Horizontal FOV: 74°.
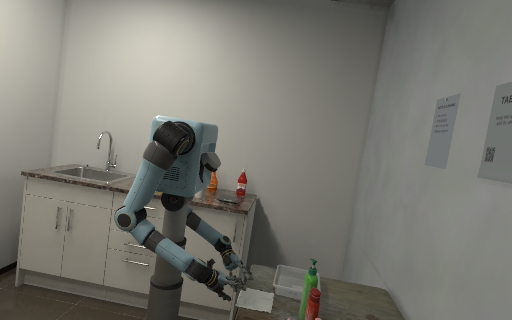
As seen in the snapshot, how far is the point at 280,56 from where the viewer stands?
9.350 feet

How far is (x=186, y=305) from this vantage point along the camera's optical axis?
255.4 cm

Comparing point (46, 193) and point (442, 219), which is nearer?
point (442, 219)

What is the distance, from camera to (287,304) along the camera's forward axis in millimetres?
1445

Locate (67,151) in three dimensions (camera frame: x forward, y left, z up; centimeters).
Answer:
(311.1, 172.7, 7.8)

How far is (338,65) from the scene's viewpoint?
280.7 cm

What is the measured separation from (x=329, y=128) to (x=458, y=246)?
1.793 meters

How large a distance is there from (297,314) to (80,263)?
6.219ft

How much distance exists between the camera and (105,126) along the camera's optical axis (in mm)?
3055

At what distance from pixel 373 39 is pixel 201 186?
2092mm

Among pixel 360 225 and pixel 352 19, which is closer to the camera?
pixel 360 225

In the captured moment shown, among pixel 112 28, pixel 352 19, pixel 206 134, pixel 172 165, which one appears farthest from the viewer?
pixel 112 28

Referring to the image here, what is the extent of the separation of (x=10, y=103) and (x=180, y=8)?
1533mm

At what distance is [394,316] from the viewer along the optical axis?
1482 millimetres

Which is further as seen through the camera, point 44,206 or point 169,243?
point 44,206

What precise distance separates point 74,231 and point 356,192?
7.340 ft

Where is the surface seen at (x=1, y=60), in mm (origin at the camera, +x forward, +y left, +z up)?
(2449, 1835, 718)

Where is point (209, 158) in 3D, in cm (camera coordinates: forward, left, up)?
(138.5, 19.0, 0.6)

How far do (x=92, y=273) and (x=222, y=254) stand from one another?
1466mm

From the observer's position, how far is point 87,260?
2.538 metres

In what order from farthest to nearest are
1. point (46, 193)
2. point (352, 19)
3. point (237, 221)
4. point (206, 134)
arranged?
point (352, 19) > point (46, 193) > point (237, 221) > point (206, 134)

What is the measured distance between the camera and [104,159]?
3080mm

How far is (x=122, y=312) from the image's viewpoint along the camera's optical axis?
249.5 centimetres
